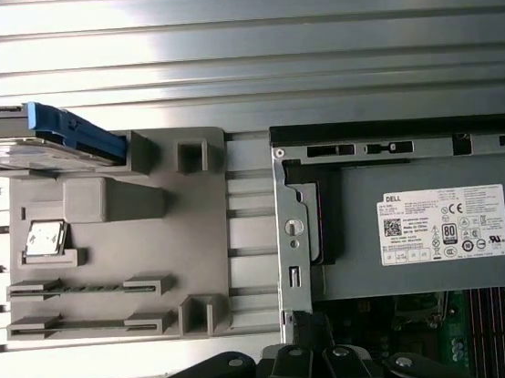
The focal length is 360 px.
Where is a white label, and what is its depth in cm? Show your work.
Location: (450, 223)
Opposite edges: (440, 189), (445, 259)
Apparent size = √((445 - 440)² + (259 - 189)²) = 70 px
Physical size ≈ 4.2 cm
Distance from the camera = focal length × physical size / apparent size = 360 × 4.2 / 70 = 21.6 cm
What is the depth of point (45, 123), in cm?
21.1
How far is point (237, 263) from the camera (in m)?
0.37
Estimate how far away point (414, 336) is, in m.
0.35
